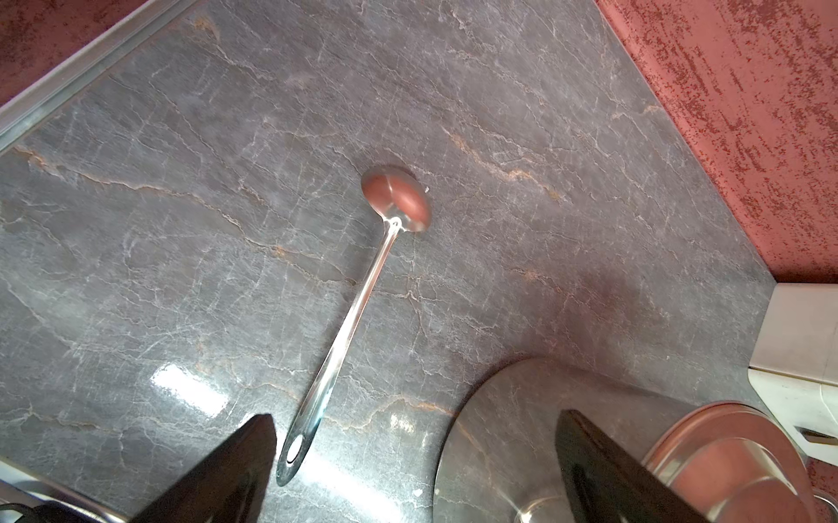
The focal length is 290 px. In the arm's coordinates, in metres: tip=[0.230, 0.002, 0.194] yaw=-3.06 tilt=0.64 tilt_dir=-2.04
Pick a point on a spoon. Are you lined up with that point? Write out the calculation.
Spoon: pixel (352, 307)
Spot straight below the gripper: (342, 332)
Offset right in the picture: about 0.009 m
Offset up in the picture: about 0.020 m
Picture right, in the arm's axes = (cos(yaw), sin(yaw)) = (cos(-3.06), sin(-3.06)) = (-0.997, -0.082)
Picture up, in the arm's axes = (-sin(yaw), cos(yaw)) = (0.082, -0.997)
Move = offset right * picture right + offset up * picture up = 0.009 * (-0.997, -0.082) + 0.020 * (0.082, -0.997) = (-0.007, -0.021) m
New position = tip + move = (0.230, 0.002) + (-0.007, -0.021) = (0.223, -0.019) m
Length of the move = sqrt((-0.007)^2 + (-0.021)^2) = 0.022 m
Lined up (within 0.02 m)? 0.022 >= 0.02, so no
